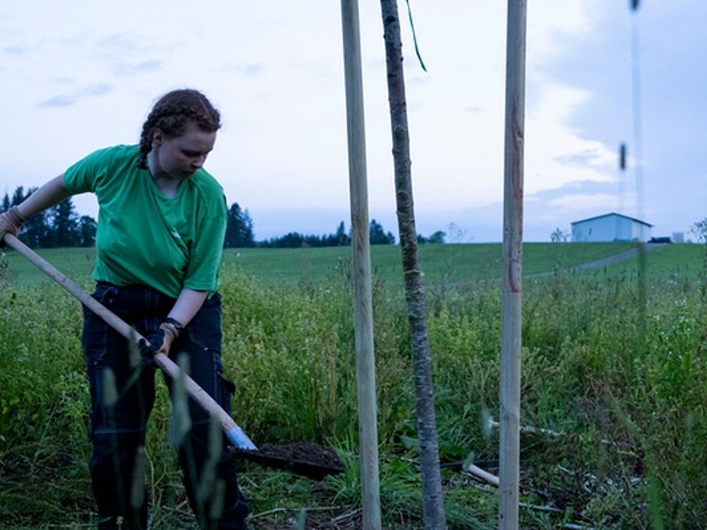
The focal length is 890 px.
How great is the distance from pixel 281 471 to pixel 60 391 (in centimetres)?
111

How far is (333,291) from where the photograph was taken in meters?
7.07

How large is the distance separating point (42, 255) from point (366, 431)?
2.55 metres

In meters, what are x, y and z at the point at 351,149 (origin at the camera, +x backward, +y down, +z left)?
(-2.35, -0.31, 0.00)

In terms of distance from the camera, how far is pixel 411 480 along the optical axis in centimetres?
399

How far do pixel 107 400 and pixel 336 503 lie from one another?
248cm

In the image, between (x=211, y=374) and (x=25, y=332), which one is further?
(x=25, y=332)

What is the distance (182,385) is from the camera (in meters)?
1.47

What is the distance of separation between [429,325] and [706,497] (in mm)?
3099

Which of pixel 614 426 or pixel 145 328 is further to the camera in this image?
pixel 614 426

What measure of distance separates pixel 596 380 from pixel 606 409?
1.24 m

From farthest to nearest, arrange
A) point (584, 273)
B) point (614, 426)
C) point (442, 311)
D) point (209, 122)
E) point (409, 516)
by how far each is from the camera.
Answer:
point (584, 273), point (442, 311), point (614, 426), point (409, 516), point (209, 122)

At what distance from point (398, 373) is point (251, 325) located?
4.22 ft

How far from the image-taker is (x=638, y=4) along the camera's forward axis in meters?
1.77

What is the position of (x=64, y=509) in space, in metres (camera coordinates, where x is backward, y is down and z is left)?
(-3.83, 1.03, 1.21)

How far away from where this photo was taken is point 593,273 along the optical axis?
1001 cm

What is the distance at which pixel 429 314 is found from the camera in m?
7.48

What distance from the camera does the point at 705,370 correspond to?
10.2ft

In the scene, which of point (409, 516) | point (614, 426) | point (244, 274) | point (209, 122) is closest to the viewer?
point (209, 122)

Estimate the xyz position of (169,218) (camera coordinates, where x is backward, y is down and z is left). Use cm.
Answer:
(-321, -17, 66)

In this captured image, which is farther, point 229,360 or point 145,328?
point 229,360

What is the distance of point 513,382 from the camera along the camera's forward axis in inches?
90.6

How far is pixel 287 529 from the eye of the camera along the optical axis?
371 cm
